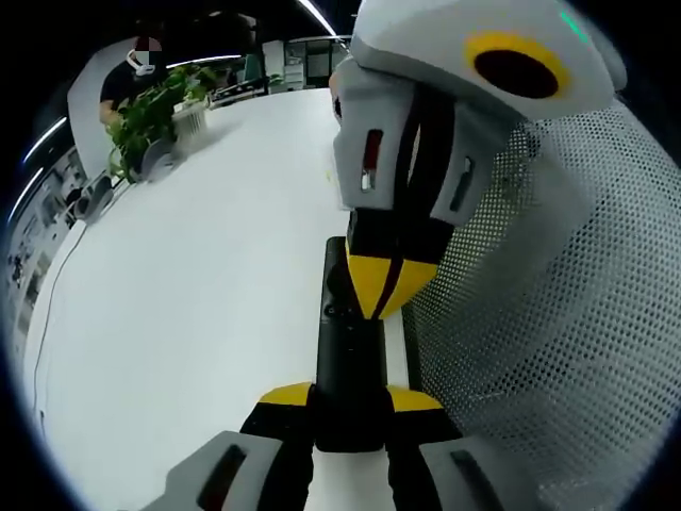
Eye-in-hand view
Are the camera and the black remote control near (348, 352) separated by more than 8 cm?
Yep
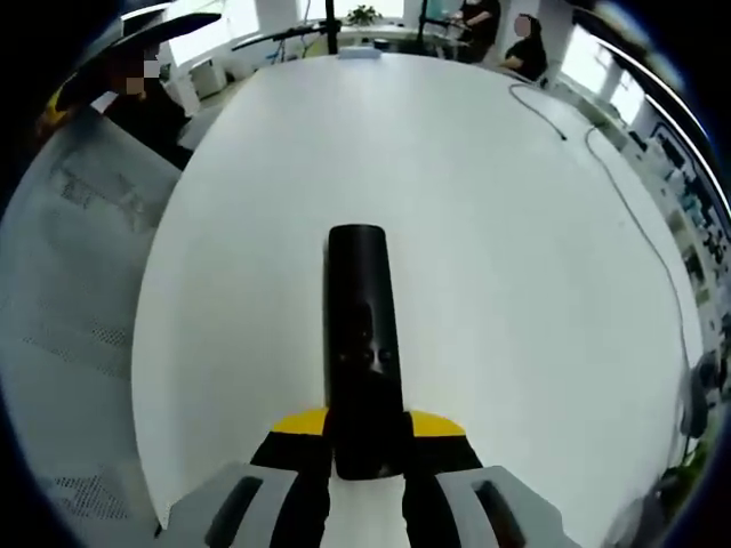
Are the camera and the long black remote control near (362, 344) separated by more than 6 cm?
Yep
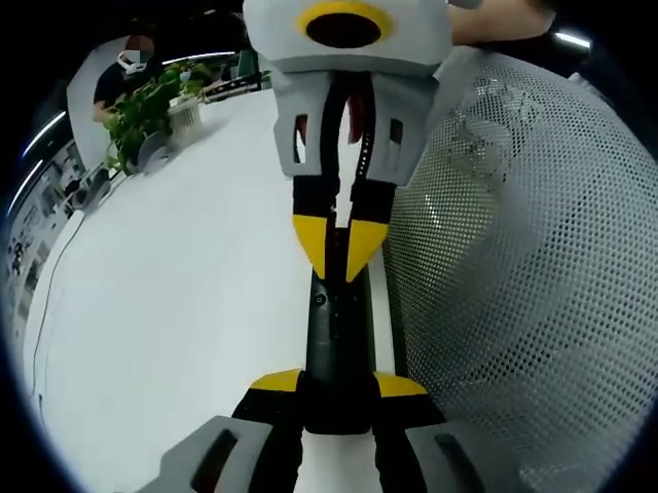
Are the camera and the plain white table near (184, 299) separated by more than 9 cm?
Yep
